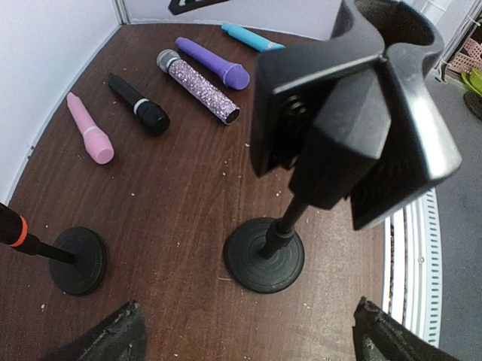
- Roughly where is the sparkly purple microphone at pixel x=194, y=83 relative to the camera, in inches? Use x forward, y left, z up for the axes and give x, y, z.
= (17.5, 3.9, 7.8)
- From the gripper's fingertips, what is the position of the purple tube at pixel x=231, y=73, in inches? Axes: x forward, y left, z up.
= (13.9, 1.2, 10.6)
